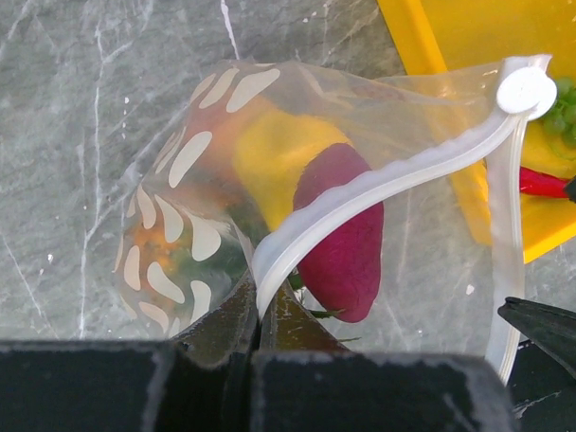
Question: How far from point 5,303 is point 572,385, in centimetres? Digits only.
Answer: 56.1

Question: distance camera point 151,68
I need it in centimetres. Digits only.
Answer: 34.5

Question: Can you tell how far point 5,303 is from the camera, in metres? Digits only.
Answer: 0.324

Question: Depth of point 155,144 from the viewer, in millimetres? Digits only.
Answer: 347

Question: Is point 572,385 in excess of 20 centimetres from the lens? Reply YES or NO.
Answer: YES

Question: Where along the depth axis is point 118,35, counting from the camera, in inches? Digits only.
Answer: 13.4

